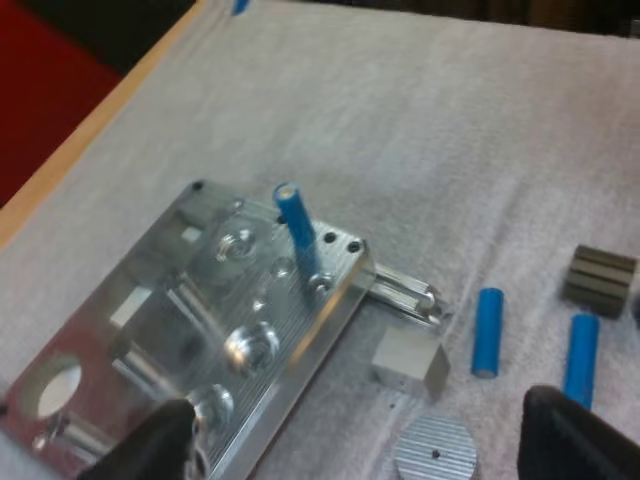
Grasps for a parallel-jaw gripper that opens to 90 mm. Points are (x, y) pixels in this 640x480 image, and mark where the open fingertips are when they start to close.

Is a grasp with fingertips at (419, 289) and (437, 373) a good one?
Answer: No

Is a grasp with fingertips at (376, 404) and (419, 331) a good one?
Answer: Yes

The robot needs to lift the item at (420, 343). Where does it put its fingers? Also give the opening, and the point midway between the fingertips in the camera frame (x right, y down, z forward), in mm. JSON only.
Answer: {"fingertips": [[407, 328], [421, 419]], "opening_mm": 70, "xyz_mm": [58, 85, 429]}

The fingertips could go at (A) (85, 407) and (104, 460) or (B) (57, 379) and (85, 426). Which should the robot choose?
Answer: A

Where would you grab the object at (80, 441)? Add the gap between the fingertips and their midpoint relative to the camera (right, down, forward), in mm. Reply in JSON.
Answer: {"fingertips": [[68, 408], [104, 471]], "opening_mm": 57, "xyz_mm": [-157, 120, 390]}

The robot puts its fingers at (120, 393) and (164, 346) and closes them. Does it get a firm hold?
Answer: Yes

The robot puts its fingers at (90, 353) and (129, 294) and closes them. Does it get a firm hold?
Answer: No

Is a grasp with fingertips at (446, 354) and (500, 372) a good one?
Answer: No

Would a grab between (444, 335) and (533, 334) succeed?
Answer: Yes

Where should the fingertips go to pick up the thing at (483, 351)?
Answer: [[460, 332], [517, 337]]

